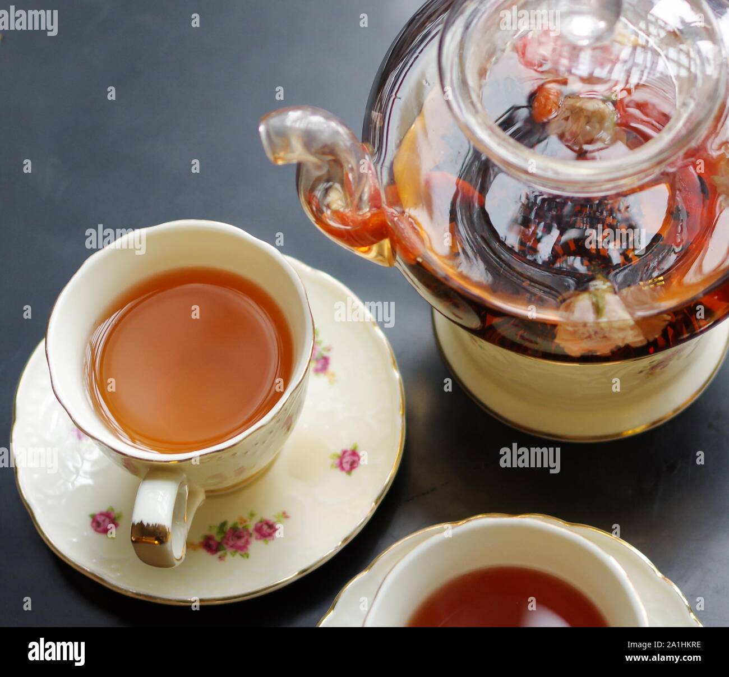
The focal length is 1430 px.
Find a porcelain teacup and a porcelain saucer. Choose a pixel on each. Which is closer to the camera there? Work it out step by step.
Porcelain teacup: at (188, 468), depth ≈ 47.4 cm
Porcelain saucer: at (250, 514), depth ≈ 52.3 cm
Depths: 47.4 < 52.3
Closer to the camera: porcelain teacup
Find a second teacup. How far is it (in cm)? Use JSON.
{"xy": [502, 555], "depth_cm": 47.5}
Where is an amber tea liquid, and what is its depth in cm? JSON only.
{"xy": [188, 359], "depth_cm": 51.1}
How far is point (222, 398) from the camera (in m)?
0.507
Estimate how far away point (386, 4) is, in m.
0.606
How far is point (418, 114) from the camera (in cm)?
48.7
